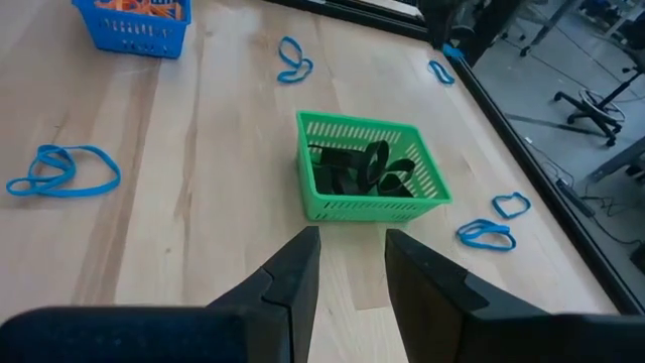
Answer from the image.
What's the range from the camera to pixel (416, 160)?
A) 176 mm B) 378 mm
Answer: B
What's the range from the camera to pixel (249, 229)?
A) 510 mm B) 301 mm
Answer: B
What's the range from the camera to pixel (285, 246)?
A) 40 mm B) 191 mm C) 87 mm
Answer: C
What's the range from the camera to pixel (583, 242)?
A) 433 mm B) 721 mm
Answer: A
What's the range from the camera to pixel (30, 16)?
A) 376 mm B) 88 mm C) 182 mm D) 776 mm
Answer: A
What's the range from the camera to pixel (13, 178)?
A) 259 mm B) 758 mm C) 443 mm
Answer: A
